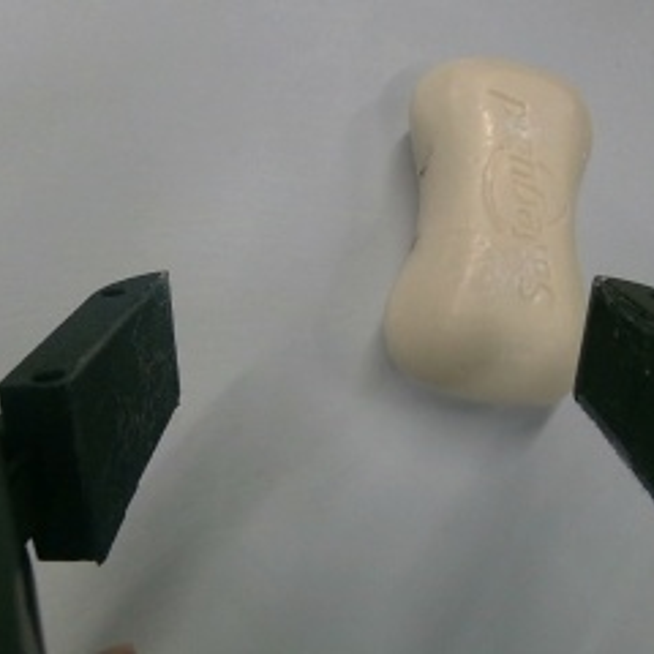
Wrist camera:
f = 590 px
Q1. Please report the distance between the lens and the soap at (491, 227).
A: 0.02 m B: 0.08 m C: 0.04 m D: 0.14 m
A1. D

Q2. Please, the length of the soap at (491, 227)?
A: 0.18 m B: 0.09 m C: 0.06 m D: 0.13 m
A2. B

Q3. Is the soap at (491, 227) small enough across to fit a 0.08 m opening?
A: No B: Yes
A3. B

